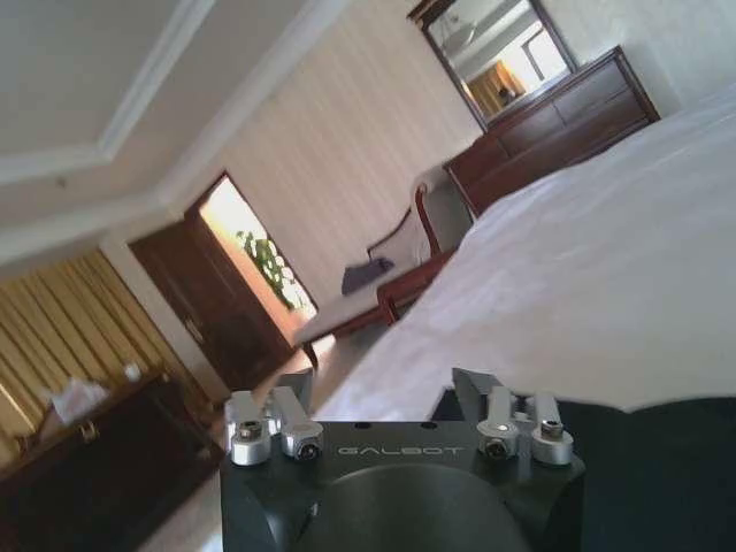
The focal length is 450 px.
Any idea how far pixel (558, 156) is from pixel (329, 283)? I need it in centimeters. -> around 243.4 centimeters
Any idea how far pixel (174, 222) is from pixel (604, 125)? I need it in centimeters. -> around 403.4 centimeters
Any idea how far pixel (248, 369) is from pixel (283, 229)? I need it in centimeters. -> around 153.1 centimeters
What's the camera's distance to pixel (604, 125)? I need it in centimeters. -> around 249.3 centimeters
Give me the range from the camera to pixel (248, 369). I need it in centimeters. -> around 475.0 centimeters
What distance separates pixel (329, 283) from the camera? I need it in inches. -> around 174.6 inches
